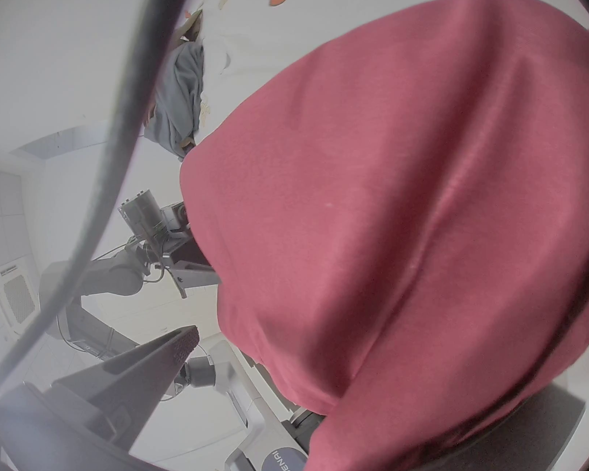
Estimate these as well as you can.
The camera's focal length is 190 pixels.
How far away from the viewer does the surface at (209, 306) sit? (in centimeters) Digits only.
260.9
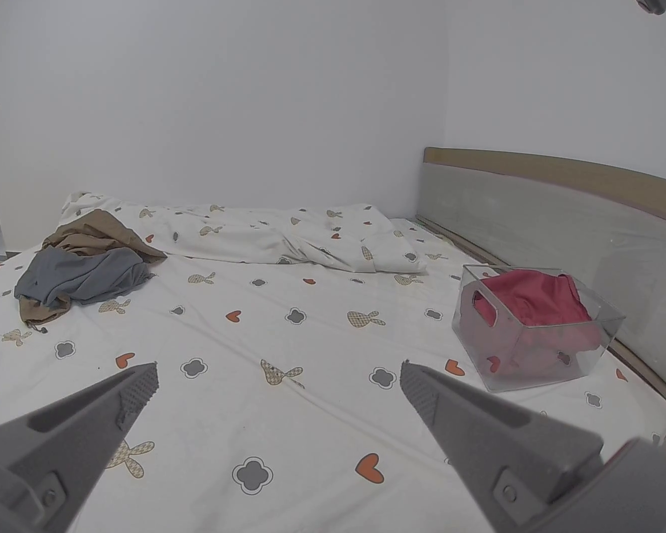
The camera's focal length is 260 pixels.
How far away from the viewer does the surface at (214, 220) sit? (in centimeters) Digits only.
102.8
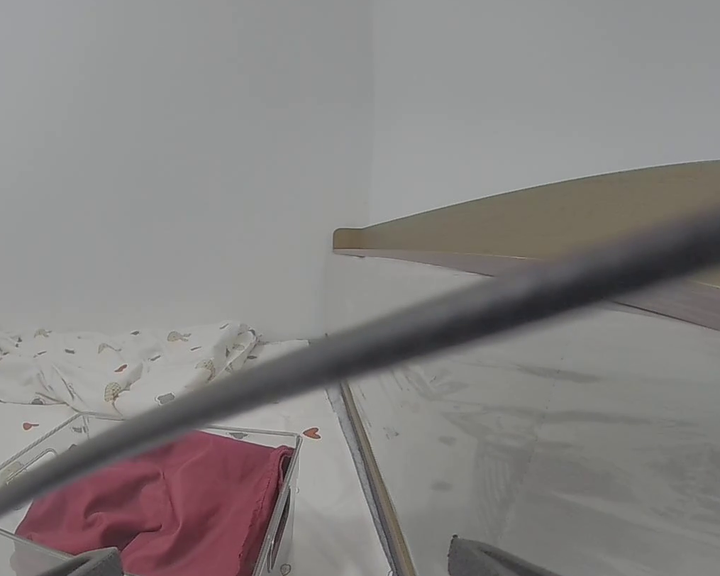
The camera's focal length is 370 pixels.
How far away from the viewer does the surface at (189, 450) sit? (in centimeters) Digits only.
34.9
